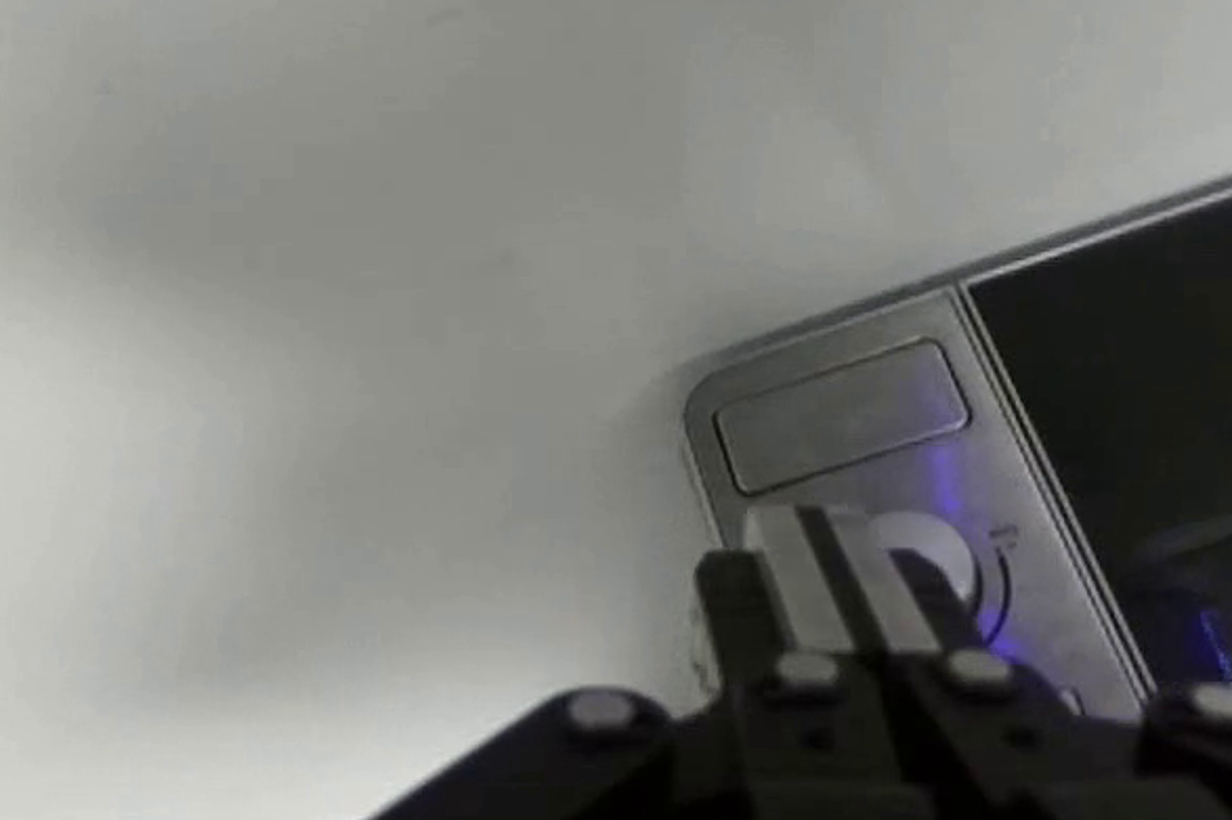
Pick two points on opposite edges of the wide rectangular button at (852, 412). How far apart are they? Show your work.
Real span ≈ 5.9 cm
Edge pixels: (724, 454), (954, 380)
Span in pixels = √((954 − 724)² + (454 − 380)²) = 242 px
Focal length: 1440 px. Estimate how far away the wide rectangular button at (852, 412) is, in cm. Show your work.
Depth = focal length × real span / span in pixels = 1440 × 5.9 / 242 = 35.1 cm
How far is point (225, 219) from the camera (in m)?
0.305
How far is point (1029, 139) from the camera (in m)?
0.344
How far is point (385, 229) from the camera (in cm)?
32.1
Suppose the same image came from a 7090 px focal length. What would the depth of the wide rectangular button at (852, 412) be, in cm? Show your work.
Depth = focal length × real span / span in pixels = 7090 × 5.9 / 242 = 172.9 cm
